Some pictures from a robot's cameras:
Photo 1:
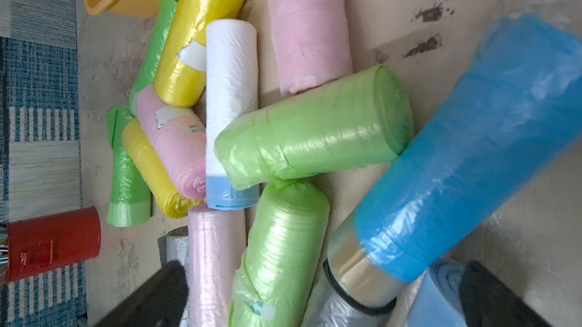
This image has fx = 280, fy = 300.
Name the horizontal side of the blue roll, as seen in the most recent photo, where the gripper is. Left.
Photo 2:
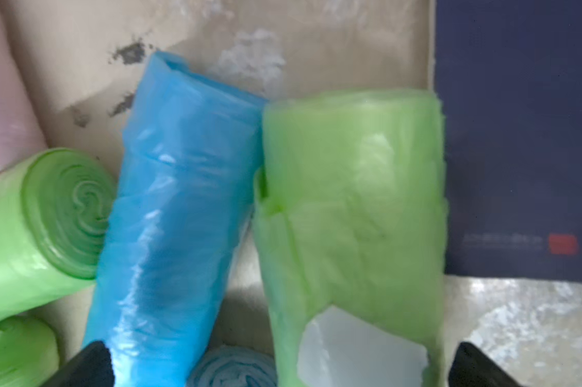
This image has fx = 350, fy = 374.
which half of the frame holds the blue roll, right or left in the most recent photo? Left.
